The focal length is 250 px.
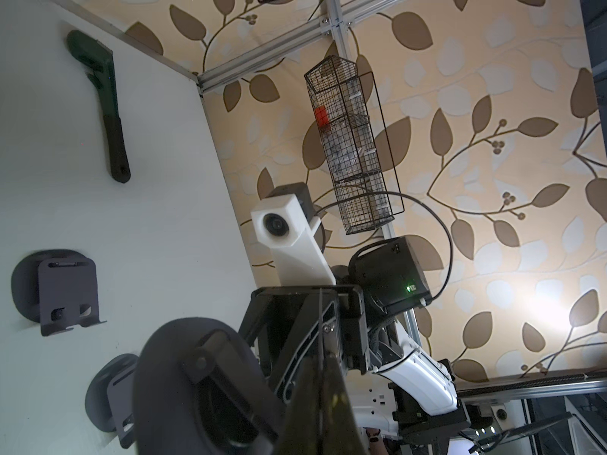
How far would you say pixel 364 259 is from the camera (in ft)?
0.965

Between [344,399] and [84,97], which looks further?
[84,97]

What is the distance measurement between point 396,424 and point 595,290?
0.622m

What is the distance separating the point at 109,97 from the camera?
1.461 ft

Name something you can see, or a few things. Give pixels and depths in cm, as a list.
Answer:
- green wrench (110, 118): 44.3 cm

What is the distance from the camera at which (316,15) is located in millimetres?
652

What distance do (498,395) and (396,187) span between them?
605 millimetres

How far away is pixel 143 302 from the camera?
433 millimetres

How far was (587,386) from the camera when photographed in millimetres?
600

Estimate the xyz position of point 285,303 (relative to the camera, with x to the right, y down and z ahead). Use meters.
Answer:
(-0.014, 0.059, 0.209)

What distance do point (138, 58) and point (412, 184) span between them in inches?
26.96

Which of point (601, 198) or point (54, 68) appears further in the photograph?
point (601, 198)

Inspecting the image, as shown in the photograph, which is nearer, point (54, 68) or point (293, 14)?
point (54, 68)

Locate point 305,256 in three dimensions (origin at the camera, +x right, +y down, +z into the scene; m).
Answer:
(0.003, 0.022, 0.210)

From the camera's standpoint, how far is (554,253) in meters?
0.606

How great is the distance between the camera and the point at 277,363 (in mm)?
160

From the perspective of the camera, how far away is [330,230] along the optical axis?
76.6 centimetres

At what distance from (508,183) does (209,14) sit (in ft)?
2.622
